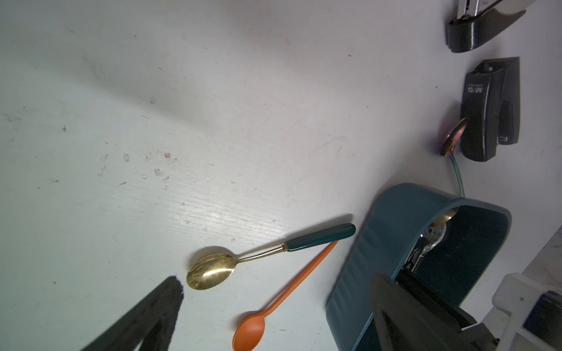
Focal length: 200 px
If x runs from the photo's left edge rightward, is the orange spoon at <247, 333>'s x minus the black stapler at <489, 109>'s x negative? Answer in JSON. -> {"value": "yes"}
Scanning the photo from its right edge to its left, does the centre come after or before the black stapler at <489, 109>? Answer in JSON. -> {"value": "after"}
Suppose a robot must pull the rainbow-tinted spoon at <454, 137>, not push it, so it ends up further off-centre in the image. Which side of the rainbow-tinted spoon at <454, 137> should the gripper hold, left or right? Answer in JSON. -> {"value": "right"}
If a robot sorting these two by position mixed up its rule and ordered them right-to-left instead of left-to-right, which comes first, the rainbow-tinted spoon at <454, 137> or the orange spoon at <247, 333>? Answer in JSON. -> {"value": "the rainbow-tinted spoon"}
